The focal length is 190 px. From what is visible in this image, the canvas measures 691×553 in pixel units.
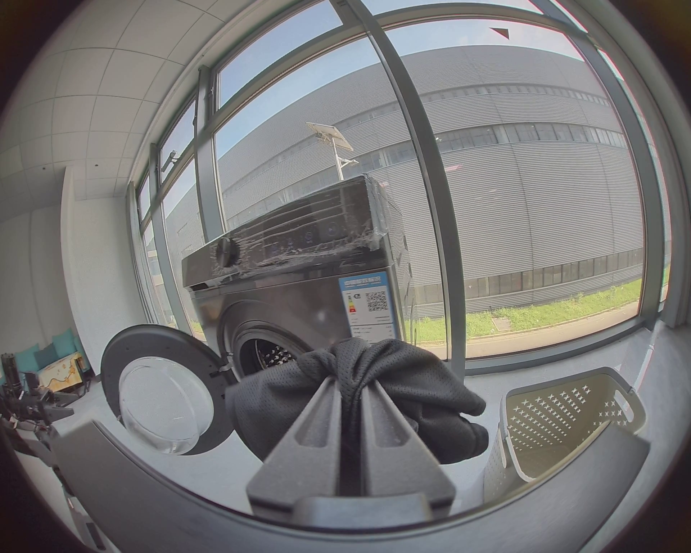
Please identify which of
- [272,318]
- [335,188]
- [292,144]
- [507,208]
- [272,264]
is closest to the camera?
[335,188]

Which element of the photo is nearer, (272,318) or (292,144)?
(272,318)

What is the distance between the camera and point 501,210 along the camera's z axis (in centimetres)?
59.4

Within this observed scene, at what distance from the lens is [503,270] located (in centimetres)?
65.1

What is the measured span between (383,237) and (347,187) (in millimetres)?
81

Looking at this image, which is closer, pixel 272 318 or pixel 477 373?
pixel 272 318

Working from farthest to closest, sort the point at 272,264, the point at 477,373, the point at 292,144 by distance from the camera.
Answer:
the point at 292,144 > the point at 477,373 > the point at 272,264

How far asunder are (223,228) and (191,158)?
0.972 meters

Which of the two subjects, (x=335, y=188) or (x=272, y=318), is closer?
(x=335, y=188)

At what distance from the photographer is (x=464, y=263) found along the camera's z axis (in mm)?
708

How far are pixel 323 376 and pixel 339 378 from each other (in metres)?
0.013

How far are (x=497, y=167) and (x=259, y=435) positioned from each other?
977mm

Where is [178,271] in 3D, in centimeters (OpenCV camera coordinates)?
(-194.2, -5.0, 171.3)

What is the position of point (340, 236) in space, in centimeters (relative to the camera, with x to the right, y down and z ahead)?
(-0.8, -5.0, 23.5)

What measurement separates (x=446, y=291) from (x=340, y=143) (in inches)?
34.12

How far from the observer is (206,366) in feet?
1.331

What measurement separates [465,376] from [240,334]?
100.9cm

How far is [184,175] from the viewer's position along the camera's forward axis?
1.443 m

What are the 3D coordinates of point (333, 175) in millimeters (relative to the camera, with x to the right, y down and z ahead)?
(-65, -511, 881)

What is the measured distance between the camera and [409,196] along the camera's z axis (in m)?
0.757

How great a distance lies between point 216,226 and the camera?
1229mm

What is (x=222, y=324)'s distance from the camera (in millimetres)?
421

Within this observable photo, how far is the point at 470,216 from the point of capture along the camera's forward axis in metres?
0.657
